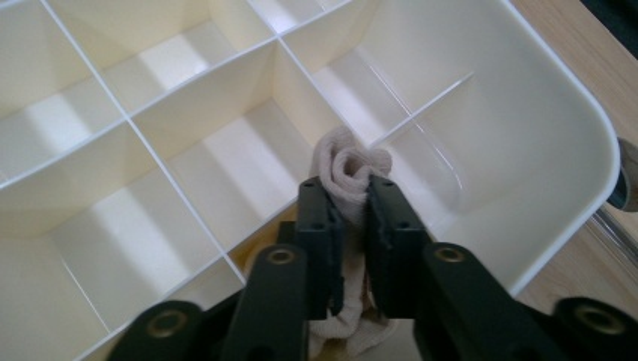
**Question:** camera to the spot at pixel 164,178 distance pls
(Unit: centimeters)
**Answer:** About 15.4 centimetres.

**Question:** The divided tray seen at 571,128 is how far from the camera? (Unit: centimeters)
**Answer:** About 11.8 centimetres.

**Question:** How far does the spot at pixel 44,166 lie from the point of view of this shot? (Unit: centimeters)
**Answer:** About 10.6 centimetres.

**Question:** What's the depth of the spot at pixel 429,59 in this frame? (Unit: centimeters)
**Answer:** About 15.4 centimetres.

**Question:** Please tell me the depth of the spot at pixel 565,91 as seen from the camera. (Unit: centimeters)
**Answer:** About 11.4 centimetres.

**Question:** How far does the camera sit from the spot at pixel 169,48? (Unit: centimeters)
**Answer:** About 17.0 centimetres.

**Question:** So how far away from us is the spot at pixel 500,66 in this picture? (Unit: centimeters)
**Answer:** About 12.9 centimetres.

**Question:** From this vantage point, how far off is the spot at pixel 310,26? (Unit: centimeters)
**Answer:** About 13.7 centimetres.

